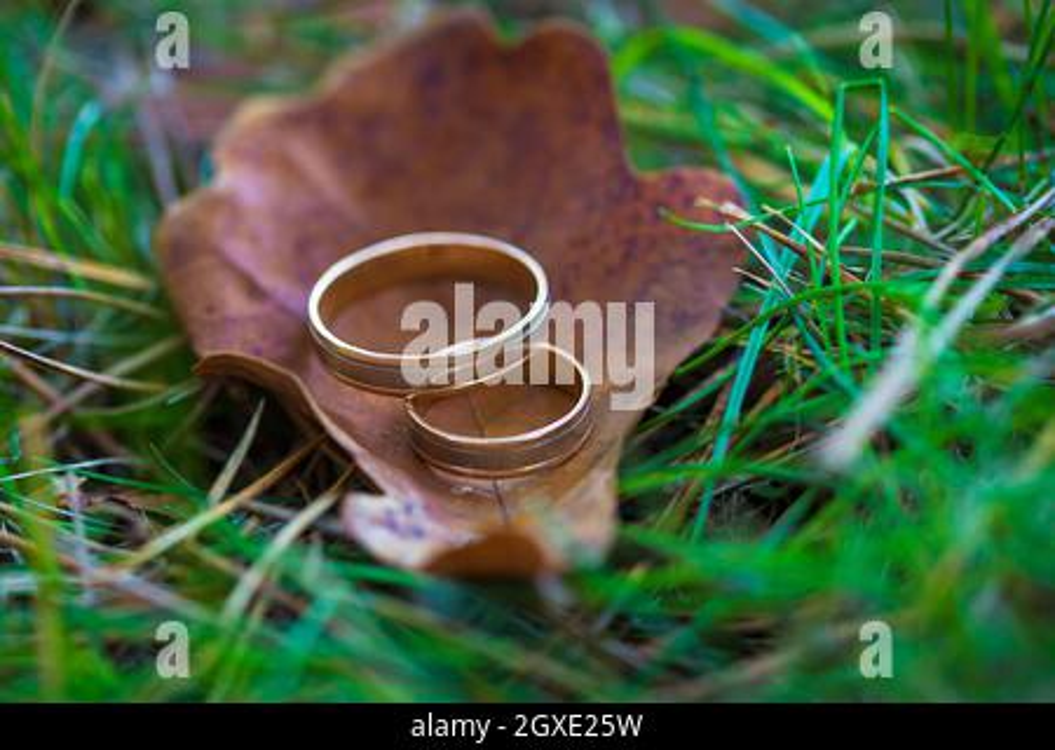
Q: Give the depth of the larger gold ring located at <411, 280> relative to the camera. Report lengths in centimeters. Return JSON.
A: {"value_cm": 15.6}
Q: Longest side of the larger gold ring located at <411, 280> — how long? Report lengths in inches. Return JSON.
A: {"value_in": 0.8}
